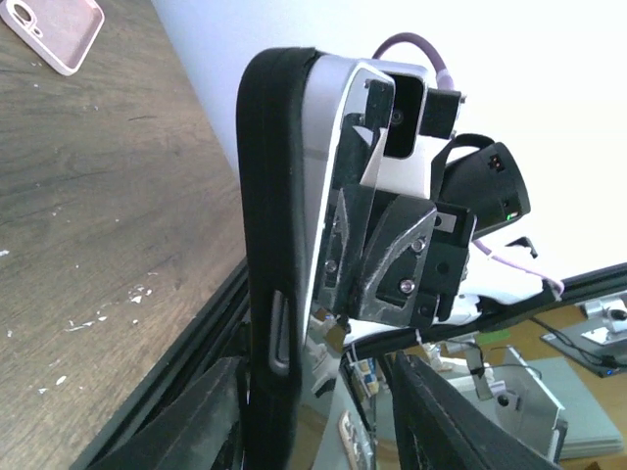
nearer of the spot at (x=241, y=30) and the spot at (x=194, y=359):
the spot at (x=194, y=359)
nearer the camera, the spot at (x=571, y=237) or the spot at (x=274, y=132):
the spot at (x=274, y=132)
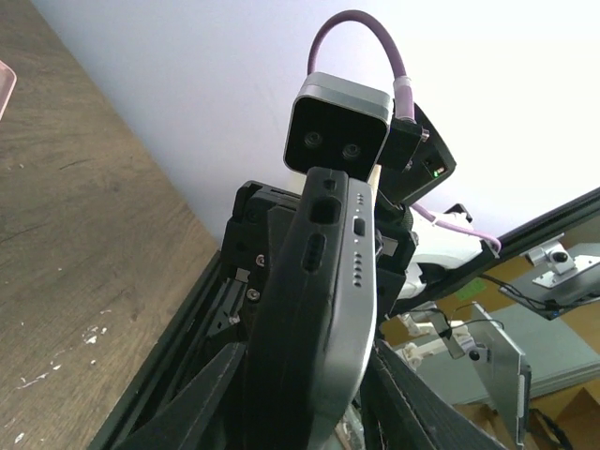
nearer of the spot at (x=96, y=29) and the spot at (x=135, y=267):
the spot at (x=135, y=267)
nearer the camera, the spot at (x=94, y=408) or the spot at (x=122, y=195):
the spot at (x=94, y=408)
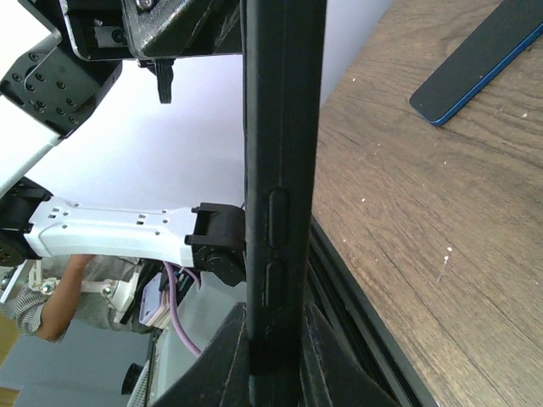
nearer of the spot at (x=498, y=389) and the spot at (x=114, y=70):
the spot at (x=498, y=389)
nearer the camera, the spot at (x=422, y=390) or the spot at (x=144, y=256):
the spot at (x=422, y=390)
